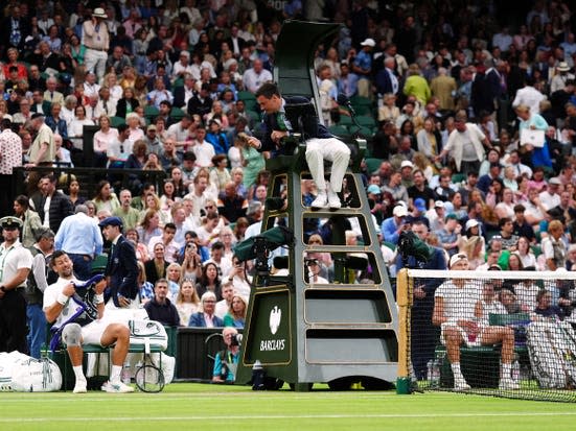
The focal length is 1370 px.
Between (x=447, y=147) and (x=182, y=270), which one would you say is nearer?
(x=182, y=270)

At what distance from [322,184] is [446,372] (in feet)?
8.71

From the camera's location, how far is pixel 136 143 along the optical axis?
24.4 meters

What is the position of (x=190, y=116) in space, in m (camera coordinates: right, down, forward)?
(-1.90, -1.94, 26.82)

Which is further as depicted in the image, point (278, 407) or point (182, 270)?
point (182, 270)

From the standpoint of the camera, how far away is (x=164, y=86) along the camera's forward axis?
93.5ft

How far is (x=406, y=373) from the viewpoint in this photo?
1357cm

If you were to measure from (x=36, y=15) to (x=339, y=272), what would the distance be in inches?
642

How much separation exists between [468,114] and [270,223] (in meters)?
17.9

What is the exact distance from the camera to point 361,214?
1499 centimetres

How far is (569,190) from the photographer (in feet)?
92.7

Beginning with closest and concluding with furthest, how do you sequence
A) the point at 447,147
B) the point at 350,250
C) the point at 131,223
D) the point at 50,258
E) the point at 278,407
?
the point at 278,407 → the point at 350,250 → the point at 50,258 → the point at 131,223 → the point at 447,147

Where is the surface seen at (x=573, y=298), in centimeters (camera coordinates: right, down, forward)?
(369, 108, 1774)

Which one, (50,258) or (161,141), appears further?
(161,141)

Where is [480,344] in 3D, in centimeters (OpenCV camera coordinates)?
(217, 146, 1550)

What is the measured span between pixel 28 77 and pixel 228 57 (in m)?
5.24

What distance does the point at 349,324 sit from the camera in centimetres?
1452

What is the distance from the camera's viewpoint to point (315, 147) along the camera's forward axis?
14610 millimetres

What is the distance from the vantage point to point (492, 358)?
15.6m

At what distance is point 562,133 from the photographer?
105 feet

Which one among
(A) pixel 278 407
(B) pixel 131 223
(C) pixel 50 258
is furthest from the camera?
(B) pixel 131 223

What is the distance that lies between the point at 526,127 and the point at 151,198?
11.2 metres

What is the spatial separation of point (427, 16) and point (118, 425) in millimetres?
28556
